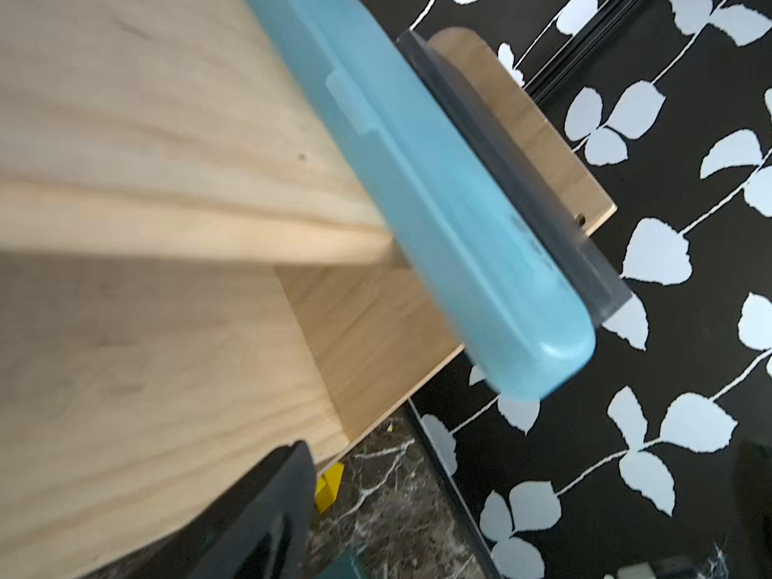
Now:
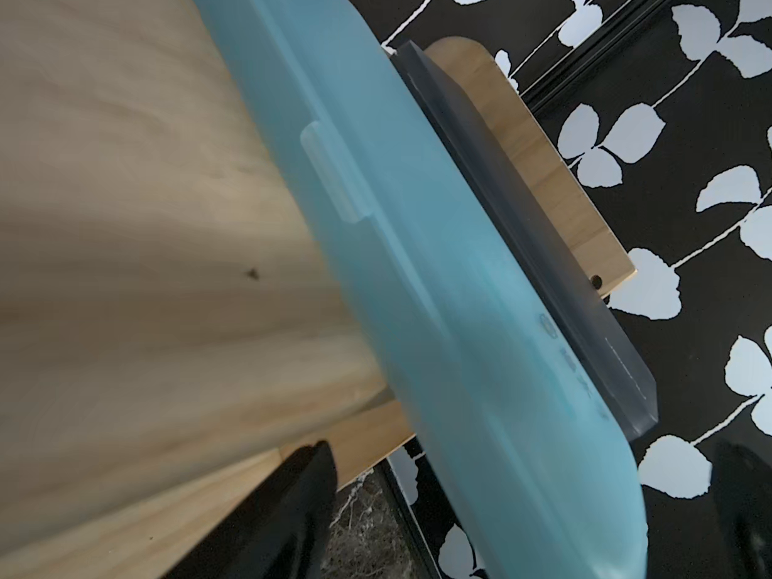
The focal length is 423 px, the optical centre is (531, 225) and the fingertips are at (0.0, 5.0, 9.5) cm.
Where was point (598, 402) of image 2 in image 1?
[560, 278]
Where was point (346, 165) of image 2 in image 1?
[360, 100]
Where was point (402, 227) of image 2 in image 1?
[401, 140]
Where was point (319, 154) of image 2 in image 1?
[339, 91]
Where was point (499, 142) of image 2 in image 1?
[492, 112]
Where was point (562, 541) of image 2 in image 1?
[515, 325]
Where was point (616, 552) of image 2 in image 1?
[558, 343]
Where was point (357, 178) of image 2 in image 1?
[366, 106]
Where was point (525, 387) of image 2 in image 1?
[493, 248]
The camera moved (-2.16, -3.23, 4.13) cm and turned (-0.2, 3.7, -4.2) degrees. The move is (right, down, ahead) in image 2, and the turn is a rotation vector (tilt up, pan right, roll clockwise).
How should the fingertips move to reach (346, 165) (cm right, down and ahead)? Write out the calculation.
Same point in image 1: (360, 100)
Lens distortion: small, but non-square pixels can throw off triangulation
Depth by eye ≈ 10.3 cm
Right of the camera = (x − centre x) × depth / focal length = (346 − 531) × 10.3 / 423 = -4.5 cm
Down from the camera = (y − centre y) × depth / focal length = (165 − 225) × 10.3 / 423 = -1.5 cm
Offset = (right, down, depth) − fingertips = (-4.5, -1.5, 10.3) − (0.0, 5.0, 9.5) = (-4.5, -6.5, 0.8) cm
Would closing now pinch that exact spot? no
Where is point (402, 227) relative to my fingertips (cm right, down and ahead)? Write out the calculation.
Same point in image 1: (401, 140)
Lens distortion: small, but non-square pixels can throw off triangulation
Depth by eye ≈ 10.2 cm
Right of the camera = (x − centre x) × depth / focal length = (402 − 531) × 10.2 / 423 = -3.1 cm
Down from the camera = (y − centre y) × depth / focal length = (227 − 225) × 10.2 / 423 = 0.0 cm
Offset = (right, down, depth) − fingertips = (-3.1, 0.0, 10.2) − (0.0, 5.0, 9.5) = (-3.1, -5.0, 0.7) cm
Would closing now pinch that exact spot? no
